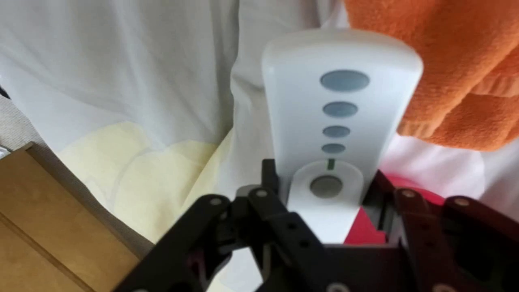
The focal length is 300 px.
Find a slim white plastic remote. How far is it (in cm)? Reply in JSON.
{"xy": [341, 74], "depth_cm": 10.0}
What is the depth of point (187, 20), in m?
0.200
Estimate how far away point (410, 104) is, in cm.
16.1
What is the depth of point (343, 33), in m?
0.101
